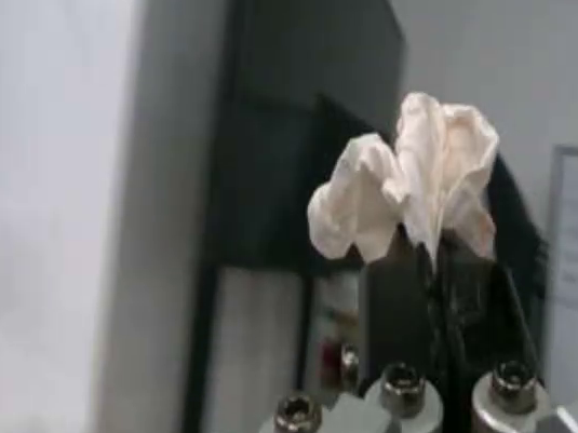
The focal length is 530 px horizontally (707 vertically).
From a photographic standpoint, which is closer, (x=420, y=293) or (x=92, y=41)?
(x=420, y=293)

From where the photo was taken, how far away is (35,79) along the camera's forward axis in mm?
924

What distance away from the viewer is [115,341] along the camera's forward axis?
3.092 feet

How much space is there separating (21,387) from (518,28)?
2510 millimetres

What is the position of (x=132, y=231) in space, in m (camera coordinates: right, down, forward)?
(-0.260, 0.021, 0.948)

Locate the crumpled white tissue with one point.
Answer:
(408,183)

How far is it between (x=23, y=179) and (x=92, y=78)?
0.562 feet

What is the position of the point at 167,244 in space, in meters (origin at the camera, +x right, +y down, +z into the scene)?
(-0.219, 0.041, 1.026)

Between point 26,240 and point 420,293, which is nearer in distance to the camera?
point 420,293

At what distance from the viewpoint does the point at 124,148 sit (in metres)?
0.904

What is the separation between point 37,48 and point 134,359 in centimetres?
41.9

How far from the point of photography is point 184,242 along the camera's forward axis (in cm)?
106.6

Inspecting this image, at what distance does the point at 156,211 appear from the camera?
3.237 feet

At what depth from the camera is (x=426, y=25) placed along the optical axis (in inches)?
110.04

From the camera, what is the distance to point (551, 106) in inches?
98.12

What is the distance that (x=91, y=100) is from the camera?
2.893ft

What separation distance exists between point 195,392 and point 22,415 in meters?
0.265
